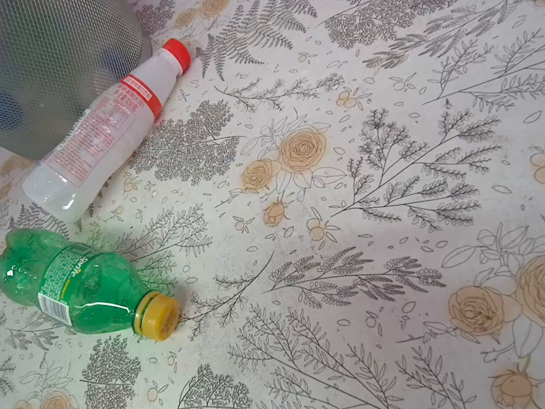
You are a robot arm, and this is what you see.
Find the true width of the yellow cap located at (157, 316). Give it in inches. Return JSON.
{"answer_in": 1.2}
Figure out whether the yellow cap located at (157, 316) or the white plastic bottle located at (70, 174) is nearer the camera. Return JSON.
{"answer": "yellow cap"}
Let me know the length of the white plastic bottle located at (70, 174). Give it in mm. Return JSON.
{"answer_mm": 208}
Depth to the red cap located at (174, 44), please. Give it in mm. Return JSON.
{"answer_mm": 367}
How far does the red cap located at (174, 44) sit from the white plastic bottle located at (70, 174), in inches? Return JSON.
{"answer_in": 6.6}
